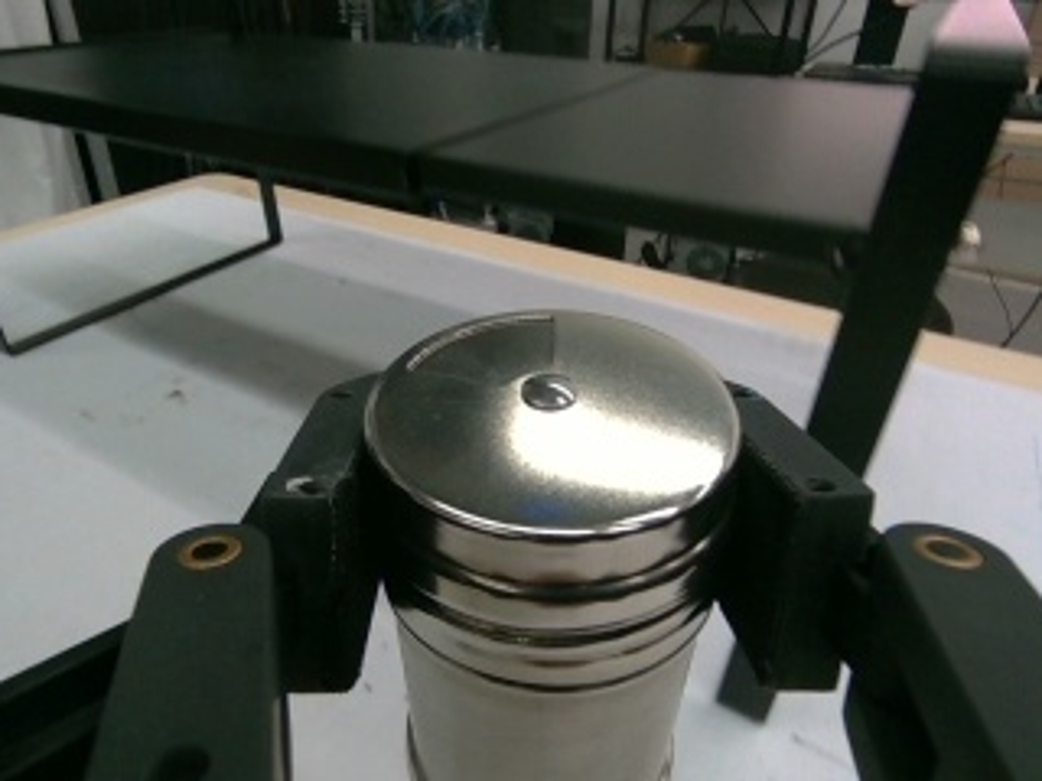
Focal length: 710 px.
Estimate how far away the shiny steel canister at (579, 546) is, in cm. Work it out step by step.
Physical size ~ 3.3 cm
Edge pixels: (389, 546), (711, 546)
Size in pixels = 711 - 389 = 322 px
Distance from the camera = focal length * physical size / size in pixels = 710 * 3.3 / 322 = 7.3 cm
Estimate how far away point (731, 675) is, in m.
0.204
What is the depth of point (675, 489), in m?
0.069
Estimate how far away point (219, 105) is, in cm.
24.7
